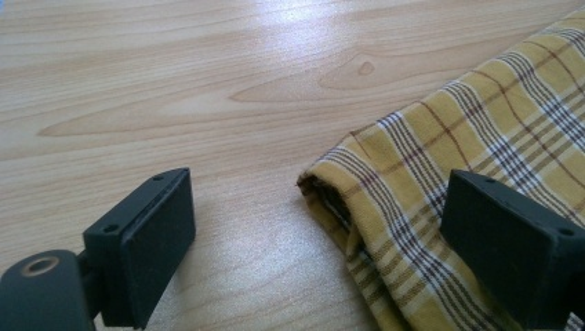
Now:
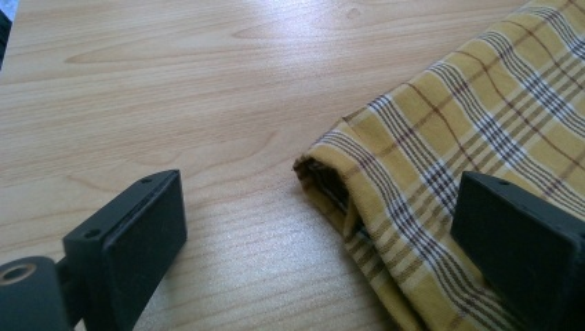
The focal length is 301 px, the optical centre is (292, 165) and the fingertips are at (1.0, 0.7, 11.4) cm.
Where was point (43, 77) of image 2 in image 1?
[11, 156]
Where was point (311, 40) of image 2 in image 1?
[318, 104]
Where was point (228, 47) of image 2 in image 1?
[224, 114]
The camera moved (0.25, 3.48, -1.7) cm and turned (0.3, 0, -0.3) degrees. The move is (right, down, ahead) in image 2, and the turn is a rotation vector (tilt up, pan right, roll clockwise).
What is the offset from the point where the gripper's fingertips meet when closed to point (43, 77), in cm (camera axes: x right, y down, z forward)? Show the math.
In image 1: (11, 156)
Lens distortion: small
Corrected for the turn = (11, 156) rotated by (-0.3, 0, 0.3) degrees = (11, 156)
Disparity in y = 156 - 77 = 79 px
Pixels from centre = 156 - 165 = -9 px
Depth = (focal length * move down - pixels from centre * move ahead) / disparity = (301 * 3.48 - (-9) * (-1.7)) / 79 = (1047.48 - 15.3) / 79 = 1032.18 / 79 = 13.1 cm
Right of the camera = (x - centre x) * depth / focal length = (43 - 292) * 13.1 / 301 = -10.8 cm
Down from the camera = (y - centre y) * depth / focal length = (77 - 165) * 13.1 / 301 = -3.8 cm
Offset = (right, down, depth) - fingertips = (-10.8, -3.8, 13.1) - (1.0, 0.7, 11.4) = (-11.8, -4.5, 1.7) cm
Would the fingertips close on that exact spot? no
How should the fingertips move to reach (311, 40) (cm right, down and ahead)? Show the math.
In image 1: (318, 104)
Lens distortion: small
Corrected for the turn = (318, 104) rotated by (-0.3, 0, 0.3) degrees = (318, 106)
Disparity in y = 106 - 40 = 66 px
Pixels from centre = 106 - 165 = -59 px
Depth = (focal length * move down - pixels from centre * move ahead) / disparity = (301 * 3.48 - (-59) * (-1.7)) / 66 = (1047.48 - 100.3) / 66 = 947.18 / 66 = 14.4 cm
Right of the camera = (x - centre x) * depth / focal length = (311 - 292) * 14.4 / 301 = 0.9 cm
Down from the camera = (y - centre y) * depth / focal length = (40 - 165) * 14.4 / 301 = -6.0 cm
Offset = (right, down, depth) - fingertips = (0.9, -6.0, 14.4) - (1.0, 0.7, 11.4) = (-0.1, -6.7, 3.0) cm
Would the fingertips close on that exact spot? no
